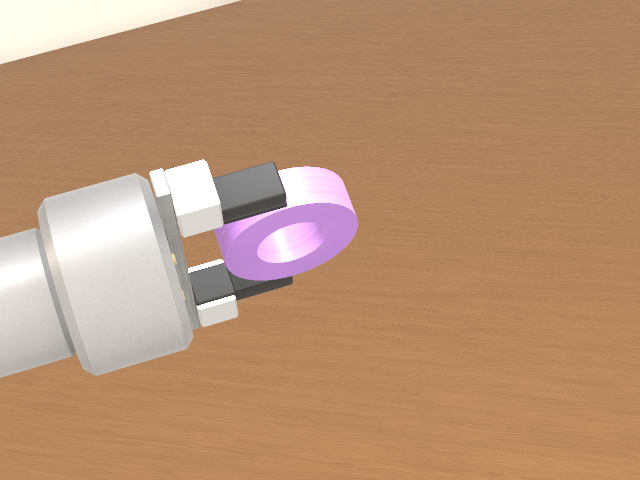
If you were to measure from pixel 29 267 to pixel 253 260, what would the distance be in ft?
0.32

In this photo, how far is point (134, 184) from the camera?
1.872 ft

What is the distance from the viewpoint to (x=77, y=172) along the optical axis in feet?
10.56

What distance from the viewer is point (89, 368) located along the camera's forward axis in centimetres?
57.1

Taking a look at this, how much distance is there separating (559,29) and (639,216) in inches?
44.05

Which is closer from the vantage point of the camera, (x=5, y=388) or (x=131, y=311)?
(x=131, y=311)

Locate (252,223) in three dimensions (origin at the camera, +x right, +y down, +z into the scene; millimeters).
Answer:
(-28, -7, 571)

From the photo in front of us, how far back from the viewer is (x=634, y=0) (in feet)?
12.31

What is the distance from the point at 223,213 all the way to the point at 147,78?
3239 millimetres

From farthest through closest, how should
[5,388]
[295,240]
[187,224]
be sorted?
[5,388] > [295,240] > [187,224]

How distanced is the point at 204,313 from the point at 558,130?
251.4cm

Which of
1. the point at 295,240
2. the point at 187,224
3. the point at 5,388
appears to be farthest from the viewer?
the point at 5,388

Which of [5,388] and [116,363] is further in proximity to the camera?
[5,388]

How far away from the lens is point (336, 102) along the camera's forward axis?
3385mm

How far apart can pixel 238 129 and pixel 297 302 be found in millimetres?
896

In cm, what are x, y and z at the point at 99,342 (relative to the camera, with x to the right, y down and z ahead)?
(-9.1, 4.2, 55.7)

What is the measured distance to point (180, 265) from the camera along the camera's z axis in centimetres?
58.8

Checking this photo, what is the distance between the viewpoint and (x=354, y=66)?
359.5 cm

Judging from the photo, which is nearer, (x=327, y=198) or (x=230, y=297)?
(x=327, y=198)

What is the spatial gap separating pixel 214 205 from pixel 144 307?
52 mm

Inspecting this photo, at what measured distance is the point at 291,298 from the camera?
100.05 inches

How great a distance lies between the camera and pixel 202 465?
6.936 feet

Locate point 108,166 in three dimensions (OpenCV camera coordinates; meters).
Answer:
(-0.503, -0.175, 3.224)
